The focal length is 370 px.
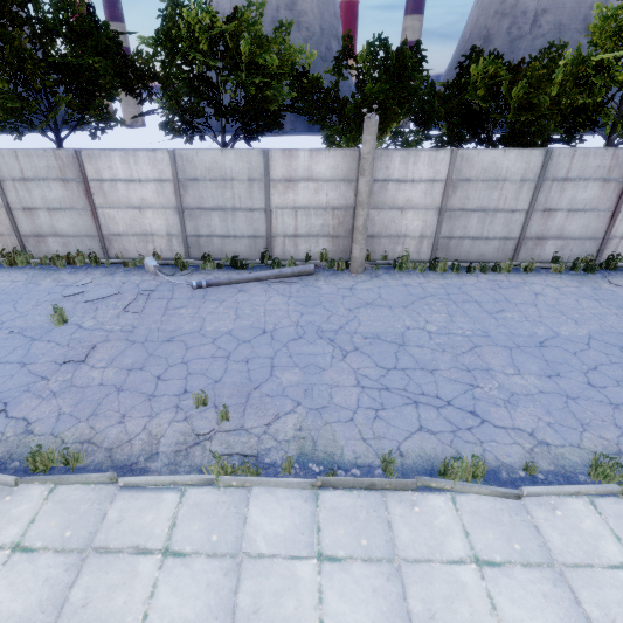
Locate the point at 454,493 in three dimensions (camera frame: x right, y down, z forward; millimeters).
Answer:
(2108, 2731, 5615)

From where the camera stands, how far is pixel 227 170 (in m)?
12.3

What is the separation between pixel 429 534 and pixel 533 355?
556 centimetres

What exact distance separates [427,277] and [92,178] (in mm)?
11582

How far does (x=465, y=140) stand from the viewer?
55.5ft

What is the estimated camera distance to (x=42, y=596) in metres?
4.10

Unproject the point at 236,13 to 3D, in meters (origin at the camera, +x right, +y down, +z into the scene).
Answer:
(-3.12, -12.14, 15.65)

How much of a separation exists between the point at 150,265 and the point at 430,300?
906 cm

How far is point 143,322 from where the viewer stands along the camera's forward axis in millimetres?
9711

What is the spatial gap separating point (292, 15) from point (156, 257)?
67.8 metres

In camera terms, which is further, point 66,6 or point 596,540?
point 66,6

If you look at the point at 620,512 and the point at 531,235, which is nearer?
the point at 620,512

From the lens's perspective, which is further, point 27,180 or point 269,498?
point 27,180

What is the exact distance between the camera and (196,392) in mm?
7291

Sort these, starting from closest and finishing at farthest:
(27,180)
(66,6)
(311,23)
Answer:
(27,180), (66,6), (311,23)

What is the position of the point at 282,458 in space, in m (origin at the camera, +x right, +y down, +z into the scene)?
(-0.50, 2.43, 6.02)

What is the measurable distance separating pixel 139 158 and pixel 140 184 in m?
0.80

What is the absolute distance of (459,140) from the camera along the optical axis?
16149 millimetres

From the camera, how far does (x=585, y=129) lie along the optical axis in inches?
570

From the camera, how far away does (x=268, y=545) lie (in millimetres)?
4764

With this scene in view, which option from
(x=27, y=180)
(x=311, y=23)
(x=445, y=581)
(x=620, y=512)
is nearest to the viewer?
(x=445, y=581)

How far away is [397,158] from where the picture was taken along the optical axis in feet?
40.2

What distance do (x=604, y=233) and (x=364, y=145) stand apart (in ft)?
30.2
